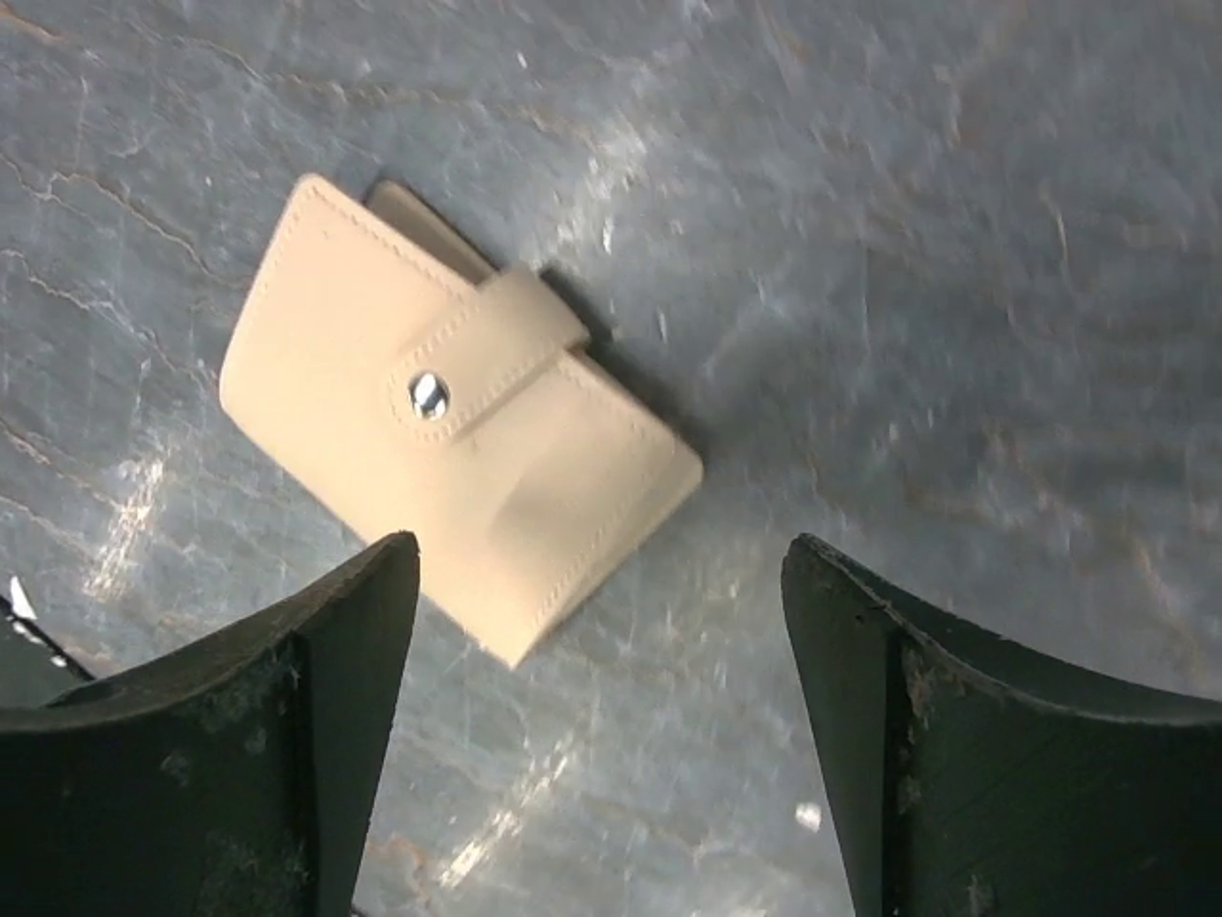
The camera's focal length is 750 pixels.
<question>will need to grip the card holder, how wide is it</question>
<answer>11.0cm</answer>
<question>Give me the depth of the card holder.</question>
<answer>17.2cm</answer>
